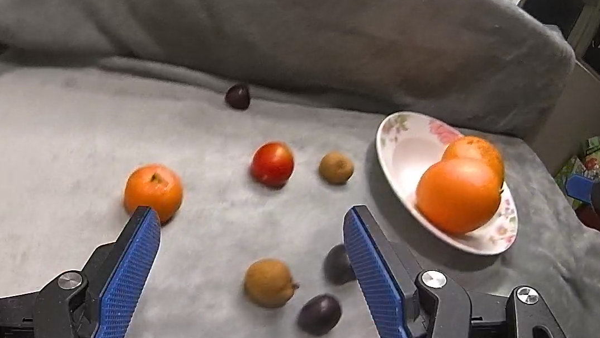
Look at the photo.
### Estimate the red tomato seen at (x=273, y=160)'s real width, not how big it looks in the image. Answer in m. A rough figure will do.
0.03 m

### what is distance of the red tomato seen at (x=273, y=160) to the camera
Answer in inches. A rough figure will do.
10 in

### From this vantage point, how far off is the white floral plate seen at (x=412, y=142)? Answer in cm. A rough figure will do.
34 cm

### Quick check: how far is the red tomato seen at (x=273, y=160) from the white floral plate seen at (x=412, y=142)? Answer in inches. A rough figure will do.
7 in

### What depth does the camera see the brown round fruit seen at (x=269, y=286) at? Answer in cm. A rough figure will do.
18 cm

